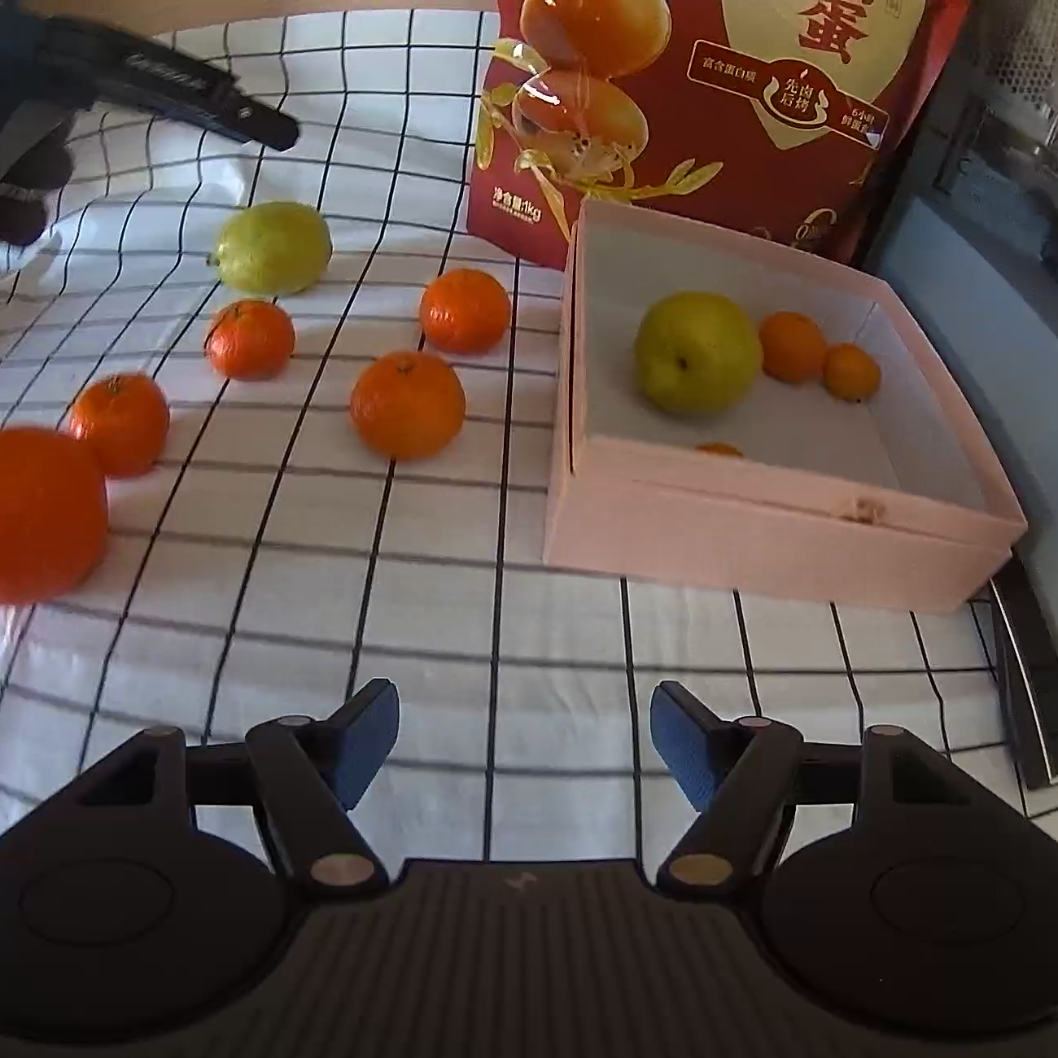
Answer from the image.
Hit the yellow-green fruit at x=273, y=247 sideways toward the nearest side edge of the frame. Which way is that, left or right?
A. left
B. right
A
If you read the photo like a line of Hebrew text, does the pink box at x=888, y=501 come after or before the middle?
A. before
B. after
A
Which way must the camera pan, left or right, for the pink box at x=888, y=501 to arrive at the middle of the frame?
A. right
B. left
A
